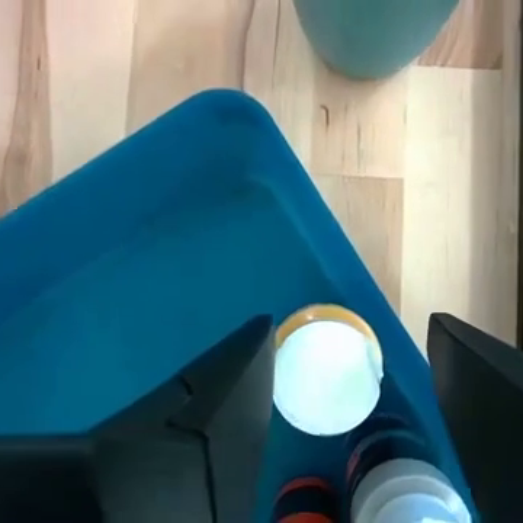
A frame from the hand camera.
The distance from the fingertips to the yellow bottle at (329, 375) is 1.2 cm.
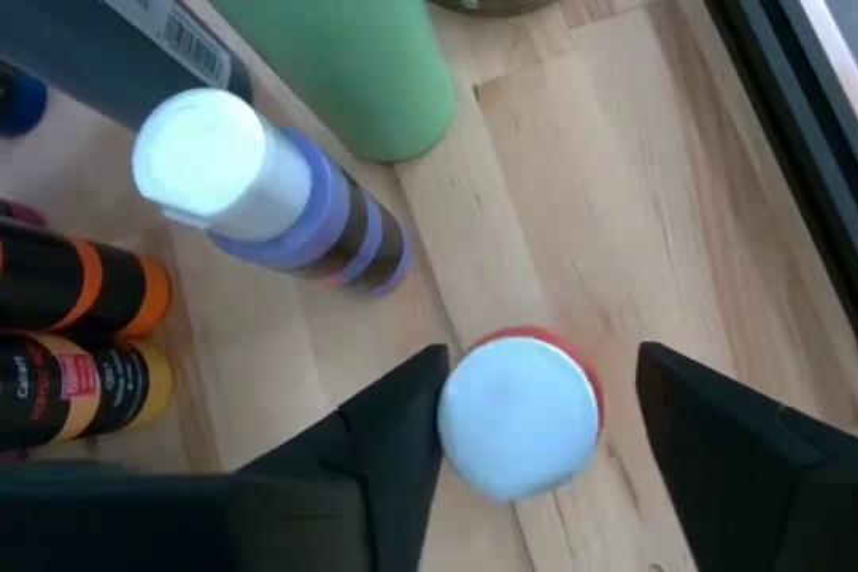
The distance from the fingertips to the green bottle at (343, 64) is 9.5 cm.
